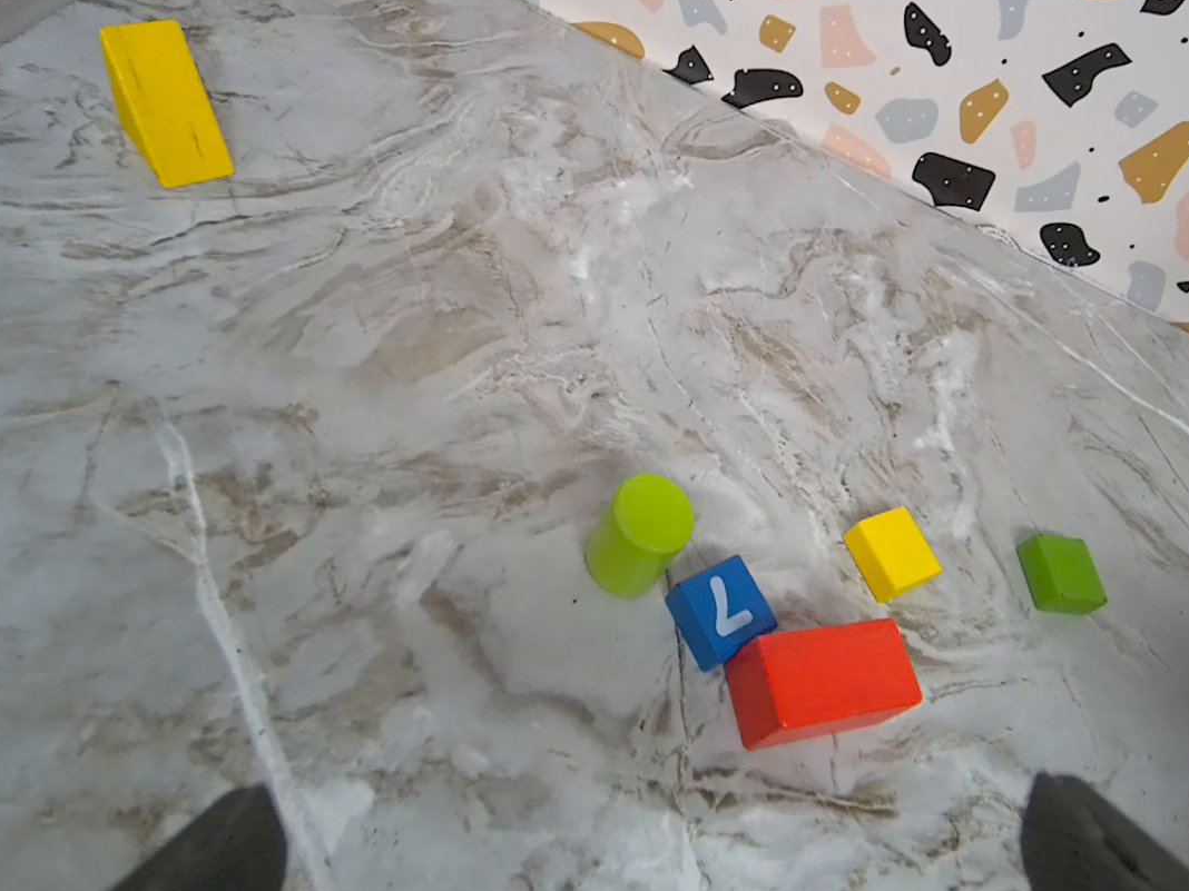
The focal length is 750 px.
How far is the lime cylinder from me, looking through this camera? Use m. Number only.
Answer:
0.258
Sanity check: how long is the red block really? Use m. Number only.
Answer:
0.066
